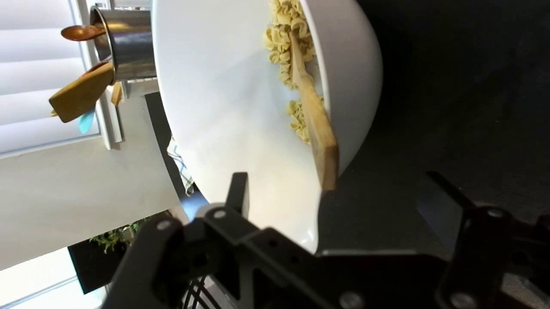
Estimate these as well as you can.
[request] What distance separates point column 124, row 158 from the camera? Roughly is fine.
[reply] 108 centimeters
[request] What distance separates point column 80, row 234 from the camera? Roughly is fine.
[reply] 108 centimeters
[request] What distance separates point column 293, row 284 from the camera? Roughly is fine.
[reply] 8 centimeters
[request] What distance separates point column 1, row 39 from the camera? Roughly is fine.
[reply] 78 centimeters
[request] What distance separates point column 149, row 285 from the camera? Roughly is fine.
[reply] 8 centimeters
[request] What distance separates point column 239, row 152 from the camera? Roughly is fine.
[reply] 41 centimeters
